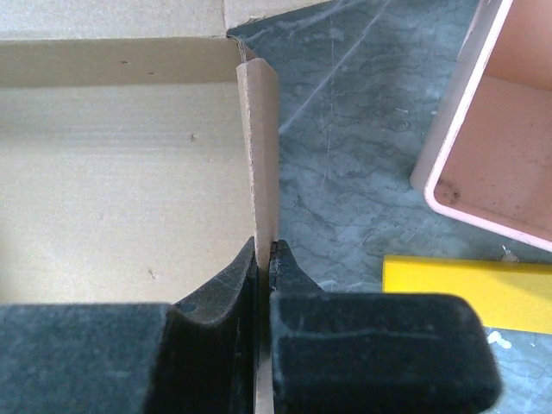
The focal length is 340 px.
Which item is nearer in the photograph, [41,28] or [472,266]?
[472,266]

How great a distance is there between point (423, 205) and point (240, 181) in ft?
0.315

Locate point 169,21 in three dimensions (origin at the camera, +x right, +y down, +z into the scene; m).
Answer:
(-0.064, -0.104, 0.190)

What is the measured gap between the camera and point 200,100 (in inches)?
7.11

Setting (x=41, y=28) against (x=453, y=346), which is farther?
(x=41, y=28)

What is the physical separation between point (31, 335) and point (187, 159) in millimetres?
161

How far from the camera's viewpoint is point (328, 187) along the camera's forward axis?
187 millimetres

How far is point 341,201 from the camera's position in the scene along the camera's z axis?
185 millimetres

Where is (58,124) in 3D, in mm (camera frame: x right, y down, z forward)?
(-127, -45, 191)

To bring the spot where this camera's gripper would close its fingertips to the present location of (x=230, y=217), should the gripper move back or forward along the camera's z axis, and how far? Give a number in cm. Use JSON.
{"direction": "forward", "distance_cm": 3.7}

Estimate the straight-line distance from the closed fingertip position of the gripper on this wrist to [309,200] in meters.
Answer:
0.049

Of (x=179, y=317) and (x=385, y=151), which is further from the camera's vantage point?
(x=385, y=151)

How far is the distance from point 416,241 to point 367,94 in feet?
0.264

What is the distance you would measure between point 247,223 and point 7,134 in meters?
0.151

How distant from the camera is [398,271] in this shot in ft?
0.547

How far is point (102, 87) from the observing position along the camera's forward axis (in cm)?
18.4

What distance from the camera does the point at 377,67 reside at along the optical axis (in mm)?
173

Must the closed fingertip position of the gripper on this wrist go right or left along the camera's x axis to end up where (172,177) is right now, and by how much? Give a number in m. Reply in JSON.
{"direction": "left", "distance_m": 0.058}

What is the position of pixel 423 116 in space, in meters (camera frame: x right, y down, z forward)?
(0.071, -0.044, 0.168)

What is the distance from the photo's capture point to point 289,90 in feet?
0.616

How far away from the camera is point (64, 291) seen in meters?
0.213

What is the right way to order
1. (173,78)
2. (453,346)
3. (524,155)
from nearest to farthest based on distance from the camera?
(453,346), (524,155), (173,78)

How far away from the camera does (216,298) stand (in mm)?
82

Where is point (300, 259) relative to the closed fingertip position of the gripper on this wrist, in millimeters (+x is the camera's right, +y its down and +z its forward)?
(14, 15, 47)

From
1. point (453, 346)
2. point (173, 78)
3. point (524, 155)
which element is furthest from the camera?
point (173, 78)

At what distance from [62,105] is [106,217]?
6.7 cm

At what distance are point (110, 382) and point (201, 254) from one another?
167 millimetres
